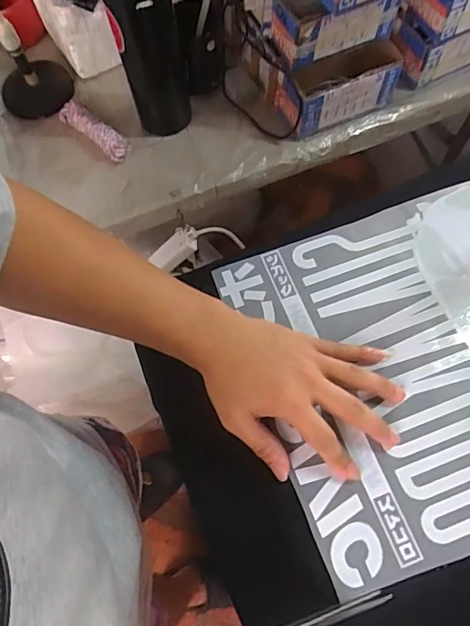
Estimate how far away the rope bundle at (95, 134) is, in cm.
67.7
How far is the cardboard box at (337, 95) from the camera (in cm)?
65.9
